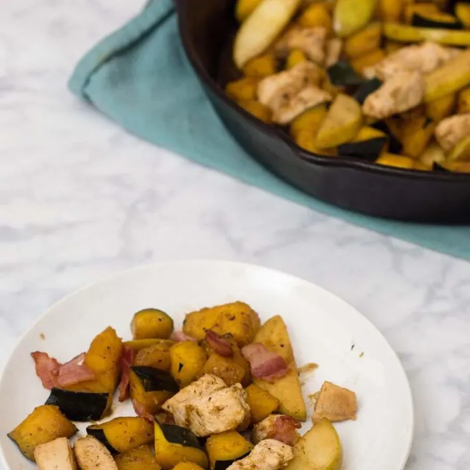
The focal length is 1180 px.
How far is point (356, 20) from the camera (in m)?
0.765
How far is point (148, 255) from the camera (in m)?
0.686
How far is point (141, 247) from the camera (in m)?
0.691
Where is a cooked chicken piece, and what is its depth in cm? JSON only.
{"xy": [412, 61], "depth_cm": 73.5}
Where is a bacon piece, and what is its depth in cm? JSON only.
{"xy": [125, 372], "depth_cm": 56.9}
